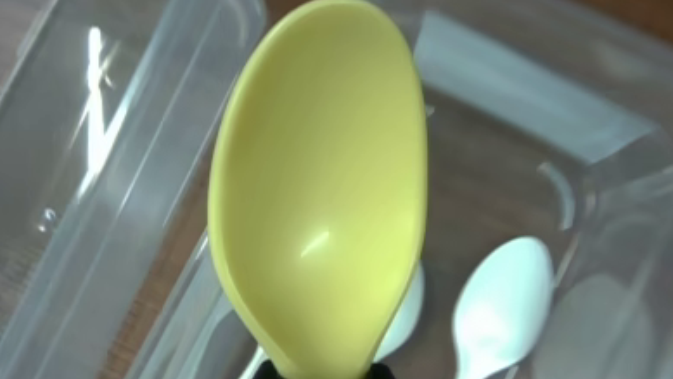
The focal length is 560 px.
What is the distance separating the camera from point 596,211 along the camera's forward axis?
25.6cm

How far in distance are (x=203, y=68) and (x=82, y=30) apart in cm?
6.9

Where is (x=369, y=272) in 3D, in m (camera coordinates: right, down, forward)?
(0.005, 0.013, 0.089)

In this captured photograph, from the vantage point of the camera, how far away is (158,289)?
26.5cm

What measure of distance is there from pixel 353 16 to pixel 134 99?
0.22m

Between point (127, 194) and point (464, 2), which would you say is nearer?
point (464, 2)

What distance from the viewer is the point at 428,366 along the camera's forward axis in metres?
0.25

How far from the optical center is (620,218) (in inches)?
10.03

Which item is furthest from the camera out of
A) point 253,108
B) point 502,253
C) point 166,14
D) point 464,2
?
point 166,14

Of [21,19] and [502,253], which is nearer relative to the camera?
[502,253]

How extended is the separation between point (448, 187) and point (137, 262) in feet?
0.50

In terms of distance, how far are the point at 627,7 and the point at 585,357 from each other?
16.3 centimetres

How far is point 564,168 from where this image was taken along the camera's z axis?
258 mm

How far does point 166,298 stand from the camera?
0.26m

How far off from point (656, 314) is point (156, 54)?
264mm

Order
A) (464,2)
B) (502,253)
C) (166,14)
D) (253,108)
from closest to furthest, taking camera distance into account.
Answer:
(253,108)
(464,2)
(502,253)
(166,14)

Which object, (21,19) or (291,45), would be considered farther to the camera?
(21,19)

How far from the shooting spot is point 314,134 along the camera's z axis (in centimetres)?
8.6

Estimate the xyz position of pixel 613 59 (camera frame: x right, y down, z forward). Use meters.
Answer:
(0.081, -0.038, 0.166)

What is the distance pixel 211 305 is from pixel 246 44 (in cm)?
12.8

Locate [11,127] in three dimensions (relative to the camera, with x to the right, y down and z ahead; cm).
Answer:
(-16.6, -3.2, 28.1)

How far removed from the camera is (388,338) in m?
0.25

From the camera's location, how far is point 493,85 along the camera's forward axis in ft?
0.75
